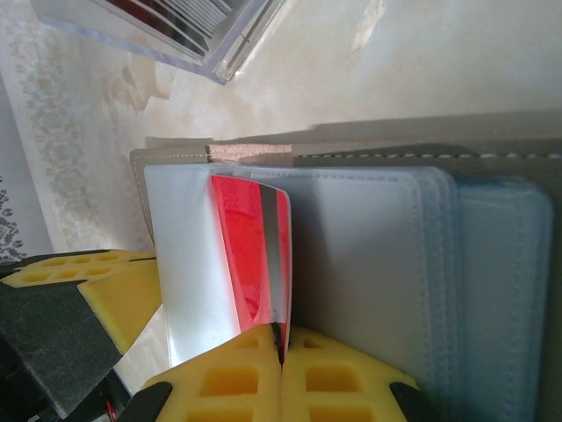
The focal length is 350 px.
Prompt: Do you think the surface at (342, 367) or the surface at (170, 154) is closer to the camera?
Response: the surface at (342, 367)

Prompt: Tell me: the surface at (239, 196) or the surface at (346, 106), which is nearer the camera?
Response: the surface at (346, 106)

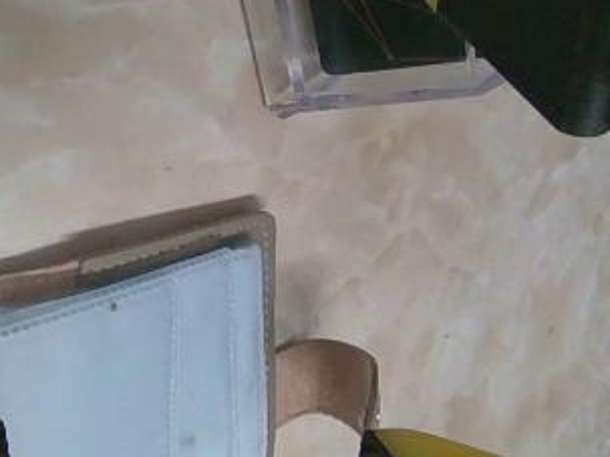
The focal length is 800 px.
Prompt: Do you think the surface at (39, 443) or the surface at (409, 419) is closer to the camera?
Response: the surface at (39, 443)

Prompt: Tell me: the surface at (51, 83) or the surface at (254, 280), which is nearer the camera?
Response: the surface at (51, 83)

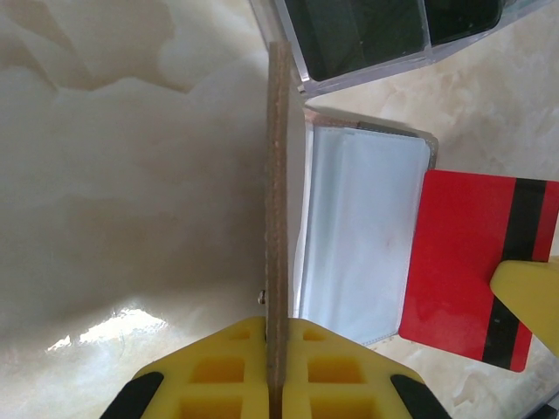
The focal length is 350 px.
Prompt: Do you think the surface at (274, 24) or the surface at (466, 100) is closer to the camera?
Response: the surface at (274, 24)

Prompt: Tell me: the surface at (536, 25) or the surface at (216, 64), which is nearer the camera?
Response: the surface at (216, 64)

